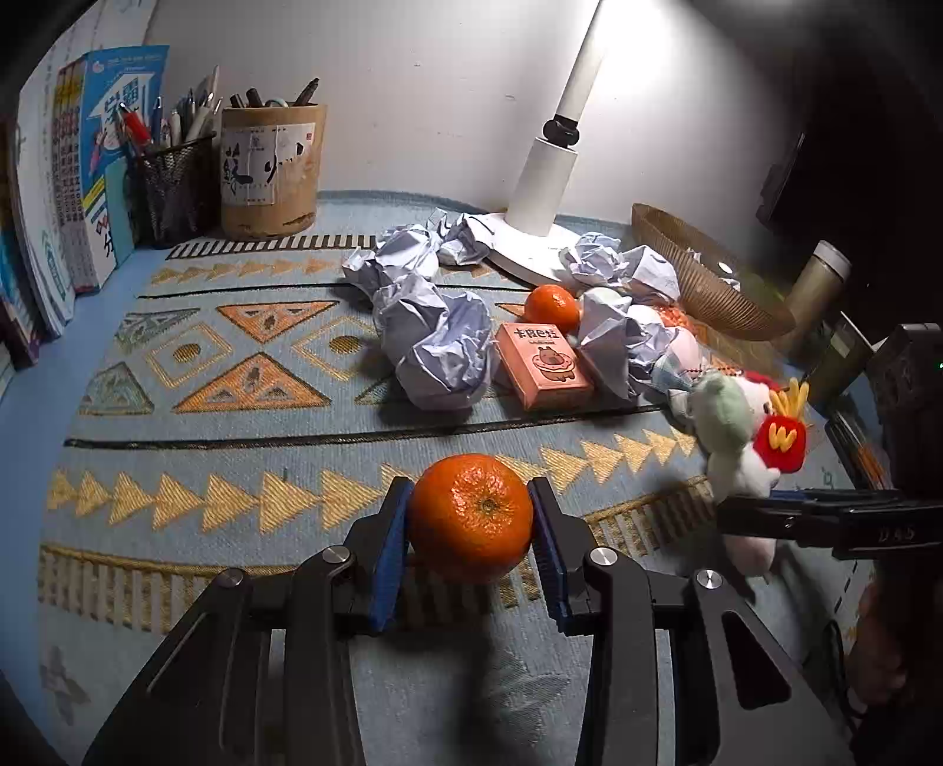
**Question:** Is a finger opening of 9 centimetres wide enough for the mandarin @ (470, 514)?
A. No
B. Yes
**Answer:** B. Yes

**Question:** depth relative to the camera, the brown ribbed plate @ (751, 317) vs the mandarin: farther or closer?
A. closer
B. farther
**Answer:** B. farther

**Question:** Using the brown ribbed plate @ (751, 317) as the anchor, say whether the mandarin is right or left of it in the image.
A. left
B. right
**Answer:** A. left

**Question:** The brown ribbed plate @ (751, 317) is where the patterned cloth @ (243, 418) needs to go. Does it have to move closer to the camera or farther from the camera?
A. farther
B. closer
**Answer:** A. farther

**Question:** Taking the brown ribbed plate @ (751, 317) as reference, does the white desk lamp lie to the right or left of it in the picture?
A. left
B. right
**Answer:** A. left

